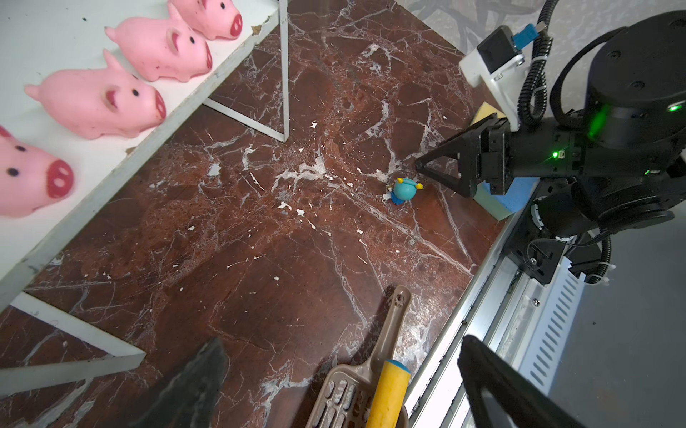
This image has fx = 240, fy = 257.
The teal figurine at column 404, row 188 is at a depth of 32.4 cm.
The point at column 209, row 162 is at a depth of 32.0 cm.
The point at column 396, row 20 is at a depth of 53.8 cm.
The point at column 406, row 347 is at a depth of 27.5 cm.
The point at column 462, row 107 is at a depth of 46.2 cm.
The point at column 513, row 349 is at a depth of 29.4 cm.
